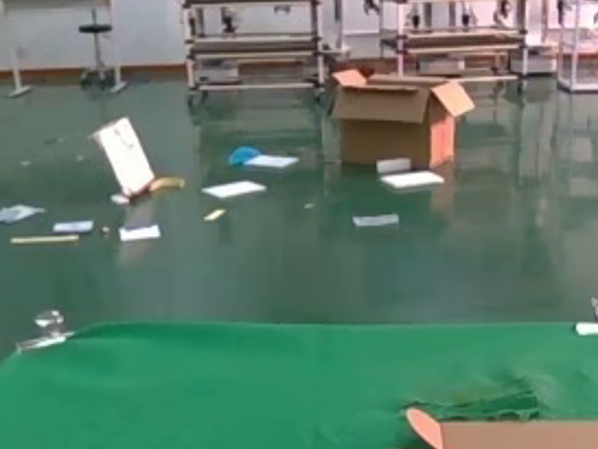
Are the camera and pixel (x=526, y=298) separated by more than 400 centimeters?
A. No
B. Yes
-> A. No
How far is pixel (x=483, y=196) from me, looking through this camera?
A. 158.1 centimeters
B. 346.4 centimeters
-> B. 346.4 centimeters
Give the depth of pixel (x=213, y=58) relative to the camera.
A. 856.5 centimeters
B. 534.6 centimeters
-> B. 534.6 centimeters
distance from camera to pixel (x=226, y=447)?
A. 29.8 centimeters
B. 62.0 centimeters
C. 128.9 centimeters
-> B. 62.0 centimeters
